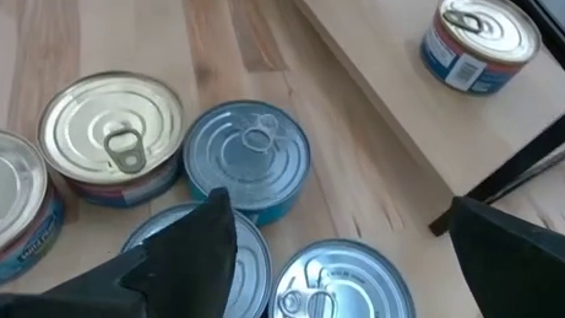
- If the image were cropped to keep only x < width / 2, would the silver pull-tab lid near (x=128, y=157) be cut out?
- no
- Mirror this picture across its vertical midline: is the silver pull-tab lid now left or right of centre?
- right
